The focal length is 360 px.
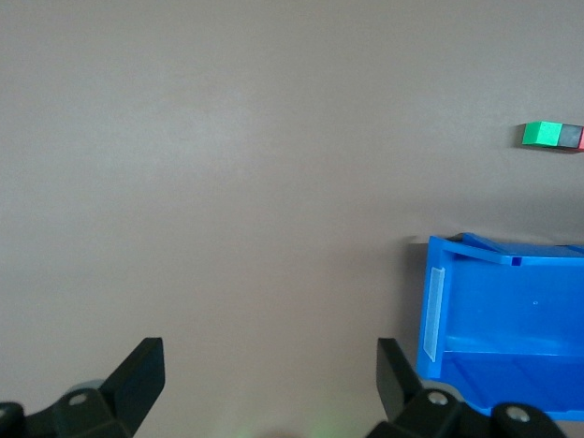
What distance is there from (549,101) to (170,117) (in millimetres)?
615

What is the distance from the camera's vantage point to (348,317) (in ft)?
2.128

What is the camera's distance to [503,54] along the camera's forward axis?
0.569m

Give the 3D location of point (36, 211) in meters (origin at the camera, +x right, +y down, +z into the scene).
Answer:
(-0.452, -0.012, 0.637)

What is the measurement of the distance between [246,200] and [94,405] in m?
0.524

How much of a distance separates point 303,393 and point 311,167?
0.420 m

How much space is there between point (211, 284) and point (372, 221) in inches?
11.90

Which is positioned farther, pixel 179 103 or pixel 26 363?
pixel 26 363

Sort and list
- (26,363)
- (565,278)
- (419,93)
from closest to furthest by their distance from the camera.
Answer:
(419,93)
(565,278)
(26,363)

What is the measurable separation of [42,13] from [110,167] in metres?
0.259

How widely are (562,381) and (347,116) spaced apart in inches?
21.70

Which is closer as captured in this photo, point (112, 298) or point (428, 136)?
point (428, 136)

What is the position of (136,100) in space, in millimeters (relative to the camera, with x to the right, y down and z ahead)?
(-257, -195, 600)

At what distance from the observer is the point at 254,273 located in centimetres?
64.1

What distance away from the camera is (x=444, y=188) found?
606 mm

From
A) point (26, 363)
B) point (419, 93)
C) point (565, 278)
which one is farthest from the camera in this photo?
point (26, 363)

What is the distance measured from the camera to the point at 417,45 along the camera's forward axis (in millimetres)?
571

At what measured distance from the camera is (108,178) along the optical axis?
24.50 inches

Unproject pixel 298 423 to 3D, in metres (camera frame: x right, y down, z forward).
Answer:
(0.011, 0.393, 0.686)

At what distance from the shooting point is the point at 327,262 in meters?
0.634

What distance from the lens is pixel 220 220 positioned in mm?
627

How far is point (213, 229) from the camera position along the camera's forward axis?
630 millimetres
